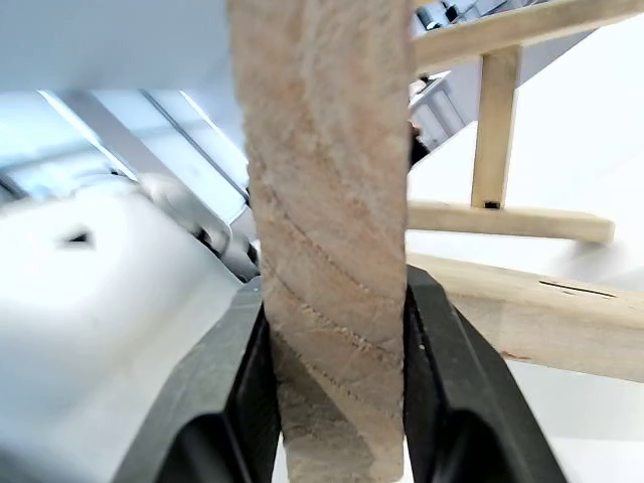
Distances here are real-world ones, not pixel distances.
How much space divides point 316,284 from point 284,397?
3.0 cm

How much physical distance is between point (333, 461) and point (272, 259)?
0.056 m

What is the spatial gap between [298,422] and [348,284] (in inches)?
1.49

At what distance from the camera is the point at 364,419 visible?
0.074m

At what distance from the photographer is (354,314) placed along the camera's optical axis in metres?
0.067

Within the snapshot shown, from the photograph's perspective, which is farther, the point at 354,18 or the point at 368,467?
the point at 368,467

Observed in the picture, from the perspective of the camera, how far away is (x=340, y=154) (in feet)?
0.202

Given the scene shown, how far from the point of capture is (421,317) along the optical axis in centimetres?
6.3

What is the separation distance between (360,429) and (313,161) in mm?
64

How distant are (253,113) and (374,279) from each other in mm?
42

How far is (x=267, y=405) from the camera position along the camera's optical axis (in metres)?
0.066

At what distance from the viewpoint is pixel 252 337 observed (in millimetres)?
62

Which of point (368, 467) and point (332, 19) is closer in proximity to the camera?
point (332, 19)

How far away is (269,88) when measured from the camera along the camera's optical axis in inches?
2.37

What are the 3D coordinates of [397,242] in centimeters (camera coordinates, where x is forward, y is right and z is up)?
(6.4, 1.4, 0.3)

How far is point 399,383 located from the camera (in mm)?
71

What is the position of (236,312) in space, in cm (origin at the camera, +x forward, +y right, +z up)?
(6.8, -2.1, -1.2)

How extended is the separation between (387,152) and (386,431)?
65 mm

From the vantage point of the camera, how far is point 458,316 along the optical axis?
64 millimetres

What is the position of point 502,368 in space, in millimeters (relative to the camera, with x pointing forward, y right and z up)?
(59, 33, -21)
